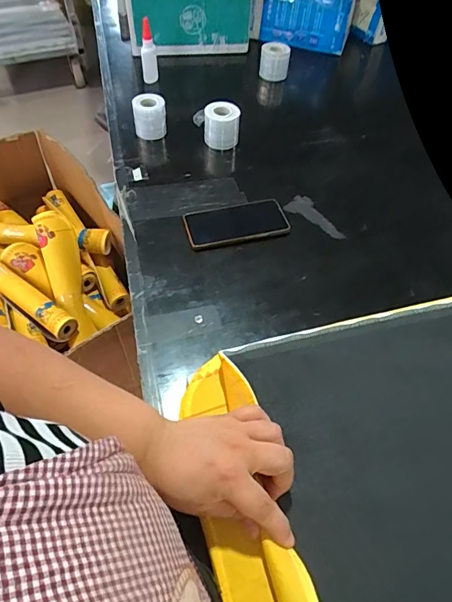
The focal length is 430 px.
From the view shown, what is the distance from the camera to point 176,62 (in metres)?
1.02

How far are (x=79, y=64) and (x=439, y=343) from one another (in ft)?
7.71

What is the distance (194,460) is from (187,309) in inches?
10.86

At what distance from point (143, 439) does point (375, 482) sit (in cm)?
22.7

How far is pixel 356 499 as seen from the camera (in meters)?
0.41

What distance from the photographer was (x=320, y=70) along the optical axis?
3.523ft

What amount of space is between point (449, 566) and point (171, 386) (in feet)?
1.09

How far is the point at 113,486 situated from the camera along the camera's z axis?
0.22 m

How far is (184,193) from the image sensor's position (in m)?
0.74

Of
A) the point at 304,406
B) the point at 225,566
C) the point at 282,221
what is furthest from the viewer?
the point at 282,221

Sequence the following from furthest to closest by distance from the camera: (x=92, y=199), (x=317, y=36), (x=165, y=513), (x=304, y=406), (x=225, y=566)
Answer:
(x=92, y=199) → (x=317, y=36) → (x=304, y=406) → (x=225, y=566) → (x=165, y=513)

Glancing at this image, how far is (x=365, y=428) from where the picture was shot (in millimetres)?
446

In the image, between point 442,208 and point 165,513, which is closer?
point 165,513

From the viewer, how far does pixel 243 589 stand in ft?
1.21

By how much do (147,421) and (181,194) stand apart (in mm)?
458

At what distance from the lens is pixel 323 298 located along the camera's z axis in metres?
0.62

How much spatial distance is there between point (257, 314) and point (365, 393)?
0.20 meters

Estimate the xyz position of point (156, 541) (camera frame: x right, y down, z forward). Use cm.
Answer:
(-3.4, 12.0, 22.2)

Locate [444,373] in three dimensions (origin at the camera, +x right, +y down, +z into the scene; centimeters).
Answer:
(24.6, 8.1, 48.6)

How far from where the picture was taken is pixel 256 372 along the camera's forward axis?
18.41 inches

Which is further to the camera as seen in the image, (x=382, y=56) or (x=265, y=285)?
(x=382, y=56)

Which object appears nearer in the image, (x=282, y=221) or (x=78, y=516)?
(x=78, y=516)

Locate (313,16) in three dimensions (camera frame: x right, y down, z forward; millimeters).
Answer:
(214, -698, 1012)
